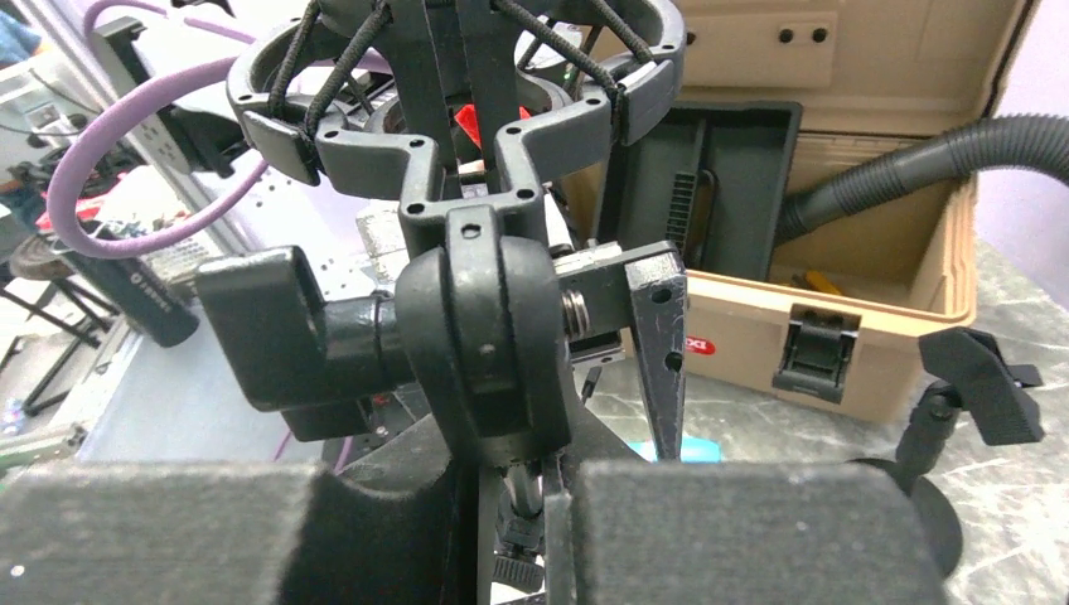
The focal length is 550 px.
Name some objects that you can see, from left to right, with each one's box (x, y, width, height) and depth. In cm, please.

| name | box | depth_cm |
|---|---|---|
| black stool | [0, 236, 120, 180] | 147.9 |
| black cylindrical bottle | [54, 242, 145, 106] | 78.3 |
| tan hard case | [566, 0, 470, 421] | 52.2 |
| black plastic tray | [594, 102, 208, 179] | 60.7 |
| black corrugated hose | [777, 115, 292, 130] | 43.7 |
| yellow object | [804, 270, 39, 26] | 64.1 |

